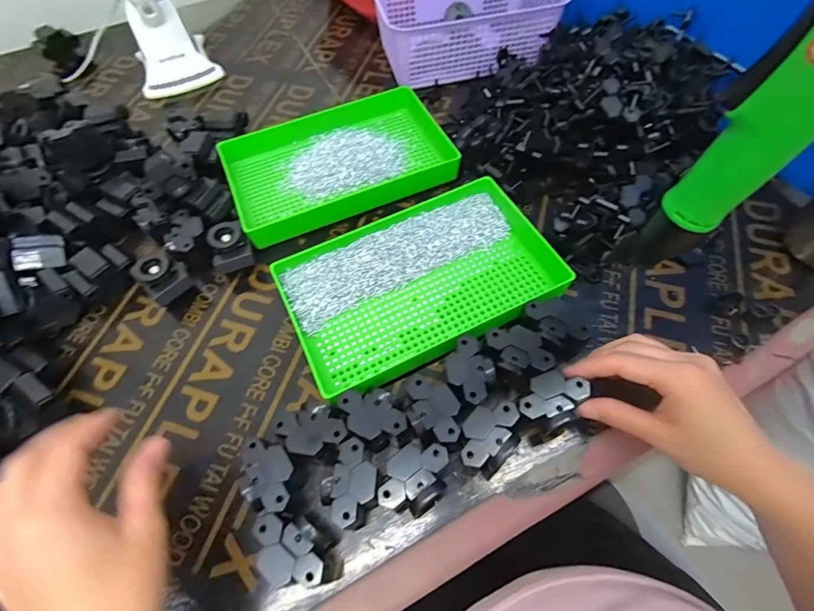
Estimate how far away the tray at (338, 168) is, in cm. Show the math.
Edges: (232, 199), (439, 124)
Actual span ≈ 26.2 cm
Span in the image = √((439 − 232)² + (199 − 124)²) = 220 px
Focal length ≈ 420 px
Depth = focal length × actual span ÷ span in the image = 420 × 26.2 ÷ 220 = 50.0 cm
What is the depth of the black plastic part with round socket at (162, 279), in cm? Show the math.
Edges: (141, 257), (177, 298)
Actual span ≈ 5.4 cm
Span in the image = √((177 − 141)² + (298 − 257)²) = 55 px
Depth = focal length × actual span ÷ span in the image = 420 × 5.4 ÷ 55 = 41.2 cm
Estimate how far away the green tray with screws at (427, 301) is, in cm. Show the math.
Edges: (298, 338), (544, 237)
Actual span ≈ 25.6 cm
Span in the image = √((544 − 298)² + (338 − 237)²) = 266 px
Depth = focal length × actual span ÷ span in the image = 420 × 25.6 ÷ 266 = 40.4 cm
